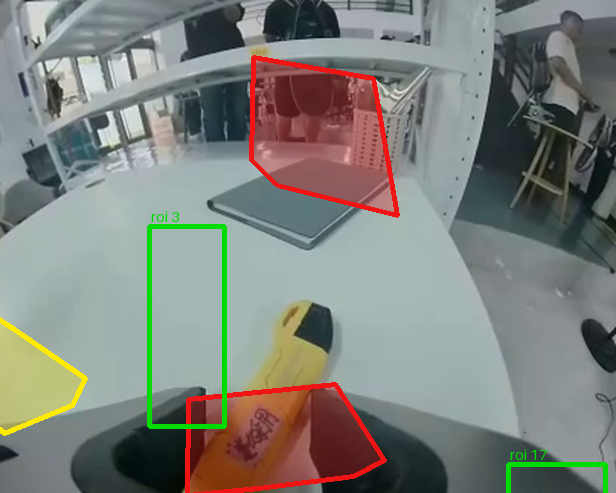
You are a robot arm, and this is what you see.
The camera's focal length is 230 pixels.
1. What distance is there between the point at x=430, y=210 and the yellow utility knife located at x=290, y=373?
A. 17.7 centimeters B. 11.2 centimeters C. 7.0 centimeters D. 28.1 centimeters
D.
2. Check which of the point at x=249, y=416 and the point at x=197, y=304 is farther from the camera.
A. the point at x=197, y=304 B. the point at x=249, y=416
A.
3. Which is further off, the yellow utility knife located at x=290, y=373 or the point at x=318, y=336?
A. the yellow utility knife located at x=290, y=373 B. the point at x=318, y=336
B.
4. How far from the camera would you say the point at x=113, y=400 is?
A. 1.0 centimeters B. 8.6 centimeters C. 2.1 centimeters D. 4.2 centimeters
B.
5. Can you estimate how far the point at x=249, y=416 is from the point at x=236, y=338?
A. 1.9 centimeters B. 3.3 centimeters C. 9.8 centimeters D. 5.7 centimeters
D.
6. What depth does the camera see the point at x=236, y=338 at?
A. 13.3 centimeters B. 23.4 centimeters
A.
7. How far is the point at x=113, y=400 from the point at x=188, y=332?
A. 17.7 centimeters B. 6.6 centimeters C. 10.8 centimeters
B.
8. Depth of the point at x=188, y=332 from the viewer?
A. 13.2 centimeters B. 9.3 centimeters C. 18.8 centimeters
A.
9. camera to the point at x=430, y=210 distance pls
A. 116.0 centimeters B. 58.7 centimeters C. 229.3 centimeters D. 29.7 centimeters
D.
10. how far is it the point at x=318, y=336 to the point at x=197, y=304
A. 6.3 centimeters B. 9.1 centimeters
B.
